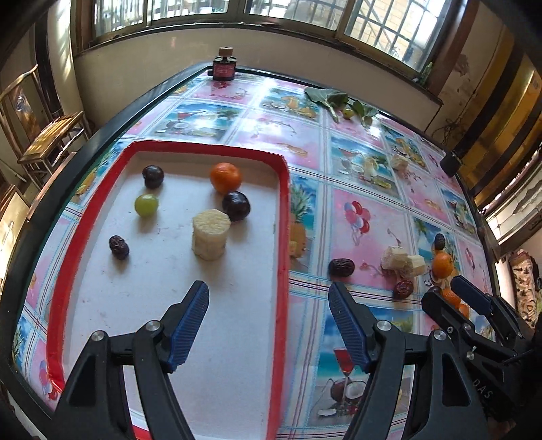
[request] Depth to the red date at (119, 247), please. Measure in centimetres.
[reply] 15.2
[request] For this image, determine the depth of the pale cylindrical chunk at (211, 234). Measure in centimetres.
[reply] 15.4
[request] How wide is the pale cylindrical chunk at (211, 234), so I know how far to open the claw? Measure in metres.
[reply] 0.029
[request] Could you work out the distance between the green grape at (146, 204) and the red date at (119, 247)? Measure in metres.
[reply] 0.050
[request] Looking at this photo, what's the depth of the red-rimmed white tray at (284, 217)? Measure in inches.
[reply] 7.6
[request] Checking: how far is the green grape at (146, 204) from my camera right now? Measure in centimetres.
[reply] 17.7
